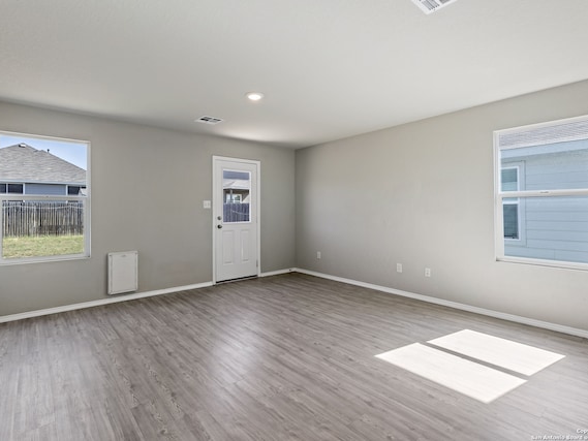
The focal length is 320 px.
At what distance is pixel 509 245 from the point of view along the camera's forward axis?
3.75 m

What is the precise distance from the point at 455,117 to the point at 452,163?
1.94ft

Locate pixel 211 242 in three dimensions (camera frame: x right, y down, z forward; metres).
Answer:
(-1.39, 0.37, 5.35)

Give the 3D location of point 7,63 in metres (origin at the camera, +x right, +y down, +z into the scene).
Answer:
(-2.43, -1.33, 2.68)

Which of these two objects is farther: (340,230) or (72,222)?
(340,230)

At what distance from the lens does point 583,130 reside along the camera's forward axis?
3245mm

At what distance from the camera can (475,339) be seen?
3.11 meters

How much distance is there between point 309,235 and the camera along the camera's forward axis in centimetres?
631

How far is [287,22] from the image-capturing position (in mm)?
2164

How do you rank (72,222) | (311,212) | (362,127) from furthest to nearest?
(311,212), (362,127), (72,222)

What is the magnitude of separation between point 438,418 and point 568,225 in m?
2.68

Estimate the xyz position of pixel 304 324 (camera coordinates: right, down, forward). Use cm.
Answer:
(11, 115, 351)

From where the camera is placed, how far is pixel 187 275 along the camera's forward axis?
5.09m

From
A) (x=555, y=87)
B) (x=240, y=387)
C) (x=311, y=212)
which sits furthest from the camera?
(x=311, y=212)

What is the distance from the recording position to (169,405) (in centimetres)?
205

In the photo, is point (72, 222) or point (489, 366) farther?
point (72, 222)

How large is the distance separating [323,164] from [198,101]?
9.39 feet

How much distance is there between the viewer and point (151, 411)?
78.1 inches

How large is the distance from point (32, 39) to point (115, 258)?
278cm

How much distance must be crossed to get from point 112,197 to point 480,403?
4575mm

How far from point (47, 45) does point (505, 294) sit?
502cm

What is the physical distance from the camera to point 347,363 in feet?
8.61

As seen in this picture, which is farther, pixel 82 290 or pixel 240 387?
pixel 82 290
